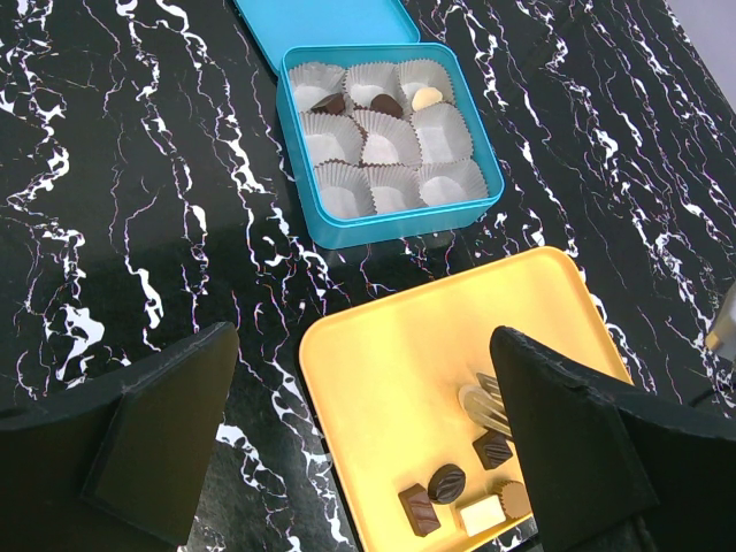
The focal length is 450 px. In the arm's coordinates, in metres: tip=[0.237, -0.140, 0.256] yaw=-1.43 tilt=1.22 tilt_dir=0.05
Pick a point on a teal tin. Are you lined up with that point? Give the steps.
Teal tin: at (303, 173)
Going straight down, the gripper lands at: (292, 399)
Gap right in the image ≈ -0.007 m (measured in the arm's xy plane; from this camera angle, the point appears right of the landing spot)
Gap up in the image ≈ 0.192 m
Image right, in the arm's axes = (cos(yaw), sin(yaw)) = (cos(-1.43), sin(-1.43)) = (0.140, -0.990)
Image up, in the arm's axes = (-sin(yaw), cos(yaw)) = (0.990, 0.140)
Move = gap right · image right + gap up · image up = -0.007 · (0.140, -0.990) + 0.192 · (0.990, 0.140) = (0.189, 0.034) m
New position = tip + move = (0.237, -0.140) + (0.189, 0.034) = (0.426, -0.106) m
Distance to move = √(0.189² + 0.034²) = 0.192 m
Lined up (within 0.02 m)? 0.192 ≥ 0.02, so no
